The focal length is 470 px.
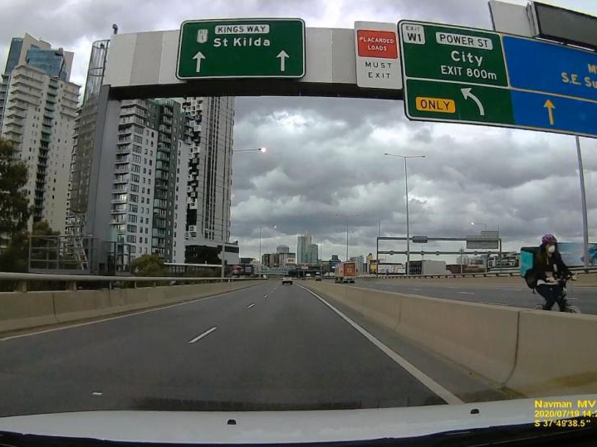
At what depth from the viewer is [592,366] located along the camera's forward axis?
4526 millimetres

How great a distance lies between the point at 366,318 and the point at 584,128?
26.6ft

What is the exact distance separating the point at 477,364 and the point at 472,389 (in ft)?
3.36

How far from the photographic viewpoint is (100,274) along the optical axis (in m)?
16.9

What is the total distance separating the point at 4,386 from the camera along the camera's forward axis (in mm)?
5359

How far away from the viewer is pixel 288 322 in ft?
46.5

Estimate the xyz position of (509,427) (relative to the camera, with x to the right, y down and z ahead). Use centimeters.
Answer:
(133, 130, 305)

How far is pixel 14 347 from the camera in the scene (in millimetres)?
7963

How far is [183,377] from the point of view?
619cm

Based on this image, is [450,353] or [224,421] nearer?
[224,421]

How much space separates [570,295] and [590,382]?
737 inches

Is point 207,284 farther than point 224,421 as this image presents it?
Yes

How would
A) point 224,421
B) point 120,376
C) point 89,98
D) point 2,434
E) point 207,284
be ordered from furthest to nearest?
point 207,284, point 89,98, point 120,376, point 224,421, point 2,434

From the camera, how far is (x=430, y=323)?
924 centimetres

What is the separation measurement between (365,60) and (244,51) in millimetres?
2948

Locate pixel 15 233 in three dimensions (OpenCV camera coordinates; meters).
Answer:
(-19.09, 0.68, 30.73)

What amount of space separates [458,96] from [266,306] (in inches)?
528

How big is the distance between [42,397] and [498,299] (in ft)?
63.2

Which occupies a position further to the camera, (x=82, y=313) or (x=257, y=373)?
(x=82, y=313)

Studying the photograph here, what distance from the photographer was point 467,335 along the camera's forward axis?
7.23m

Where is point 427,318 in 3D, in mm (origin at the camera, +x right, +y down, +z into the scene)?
(2558, 1910, 9523)

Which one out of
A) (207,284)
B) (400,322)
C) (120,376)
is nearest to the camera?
(120,376)

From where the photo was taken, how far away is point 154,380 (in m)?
5.98
